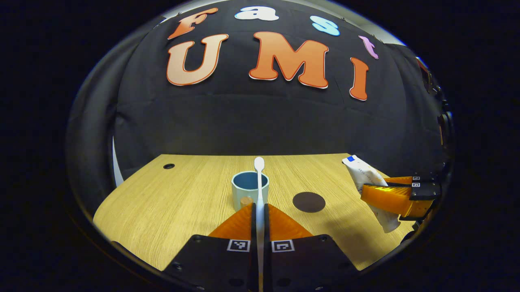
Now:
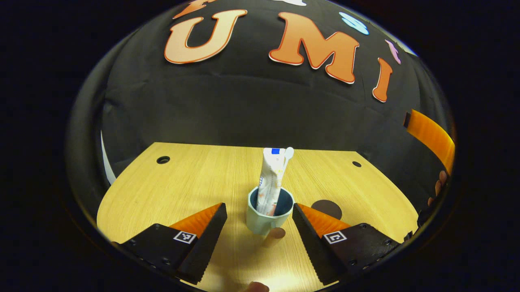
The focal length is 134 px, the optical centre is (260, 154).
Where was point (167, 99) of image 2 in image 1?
[172, 116]
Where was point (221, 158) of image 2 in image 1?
[218, 164]
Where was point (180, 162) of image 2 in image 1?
[183, 167]
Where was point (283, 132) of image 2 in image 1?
[273, 140]
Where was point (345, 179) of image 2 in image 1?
[332, 175]
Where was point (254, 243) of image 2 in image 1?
hidden
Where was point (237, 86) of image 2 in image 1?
[227, 103]
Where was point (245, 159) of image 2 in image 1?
[238, 164]
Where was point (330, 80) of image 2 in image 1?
[304, 88]
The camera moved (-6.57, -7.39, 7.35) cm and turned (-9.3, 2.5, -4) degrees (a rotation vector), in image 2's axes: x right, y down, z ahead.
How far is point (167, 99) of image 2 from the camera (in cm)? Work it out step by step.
In image 1: (172, 116)
Lens distortion: too large to triangulate
Depth ≈ 41.0 cm
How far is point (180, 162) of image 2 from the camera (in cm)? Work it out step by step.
In image 1: (183, 167)
Lens distortion: too large to triangulate
Depth ≈ 44.6 cm
